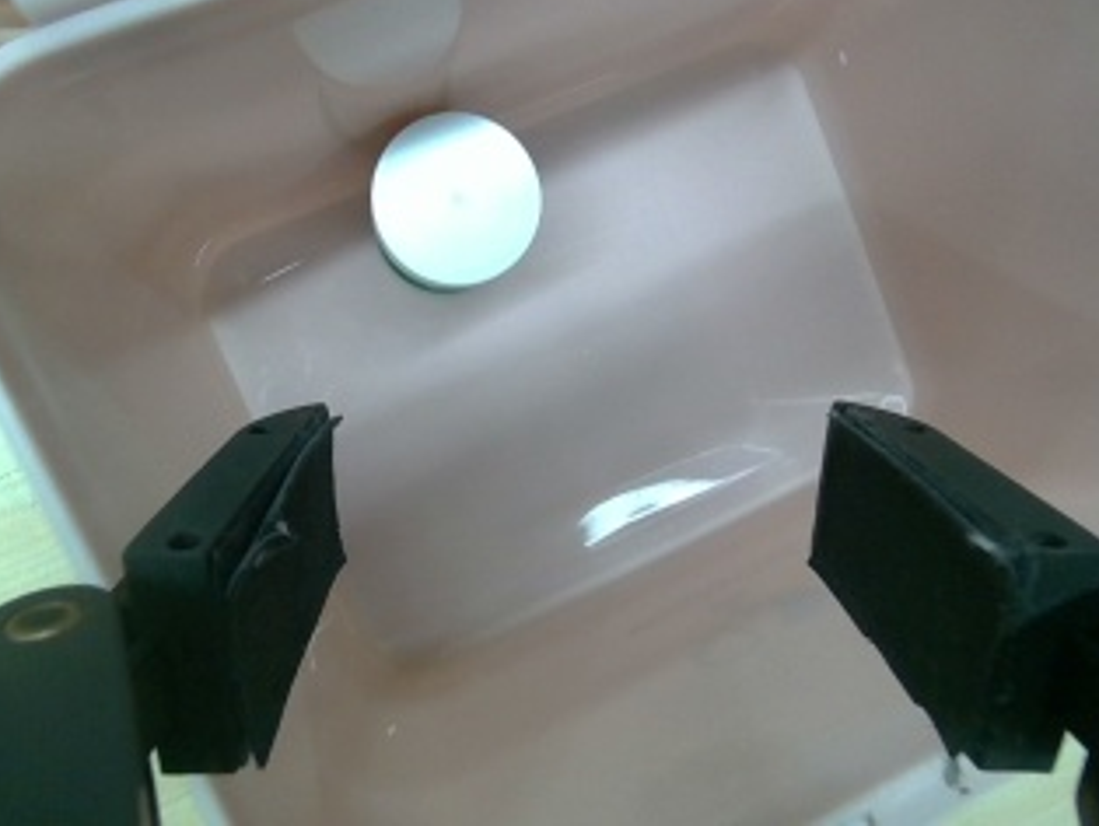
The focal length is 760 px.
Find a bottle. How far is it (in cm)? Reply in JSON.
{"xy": [456, 197], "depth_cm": 17.7}
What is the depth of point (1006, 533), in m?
0.070
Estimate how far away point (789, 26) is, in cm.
23.7
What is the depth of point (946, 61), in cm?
19.8
